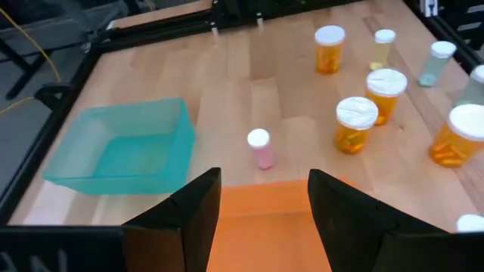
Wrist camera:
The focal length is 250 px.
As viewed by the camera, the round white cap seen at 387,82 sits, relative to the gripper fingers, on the right.
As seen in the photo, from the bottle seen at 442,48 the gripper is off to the left.
